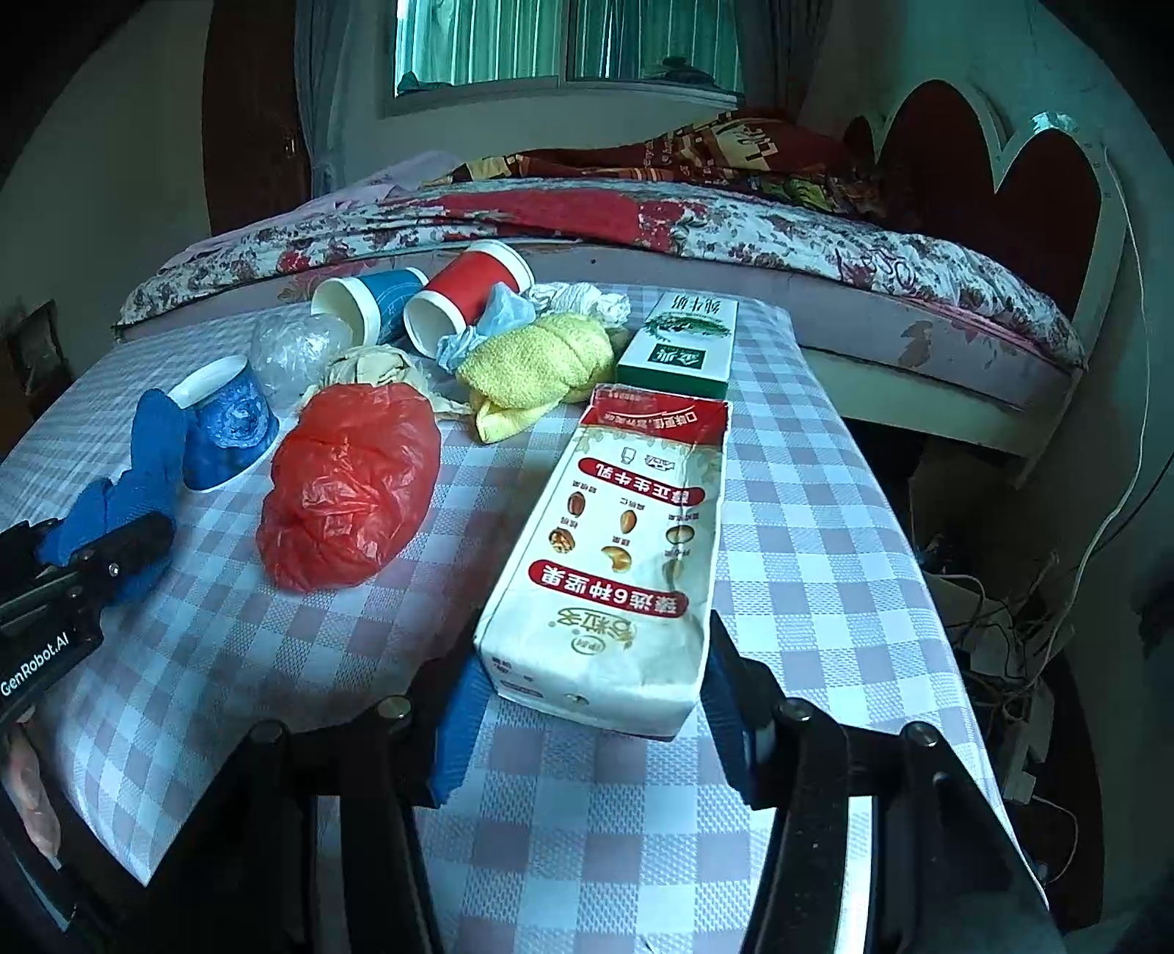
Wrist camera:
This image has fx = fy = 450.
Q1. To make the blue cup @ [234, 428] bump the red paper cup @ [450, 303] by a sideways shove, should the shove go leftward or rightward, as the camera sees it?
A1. rightward

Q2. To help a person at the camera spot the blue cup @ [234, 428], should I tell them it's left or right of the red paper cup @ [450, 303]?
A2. left

